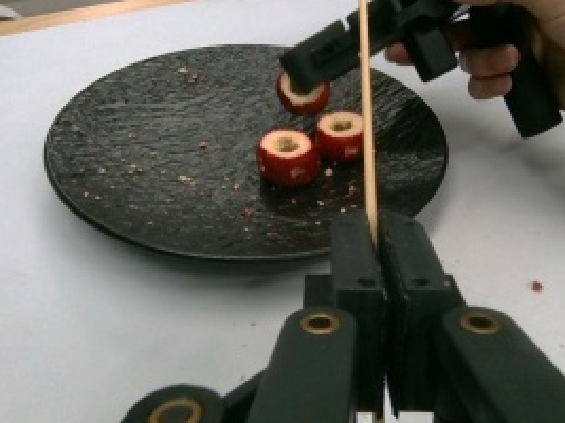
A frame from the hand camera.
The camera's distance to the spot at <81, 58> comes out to thirty-six centimetres.
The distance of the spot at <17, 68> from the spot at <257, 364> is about twenty-nine centimetres.
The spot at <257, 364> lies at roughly seventeen centimetres from the camera.
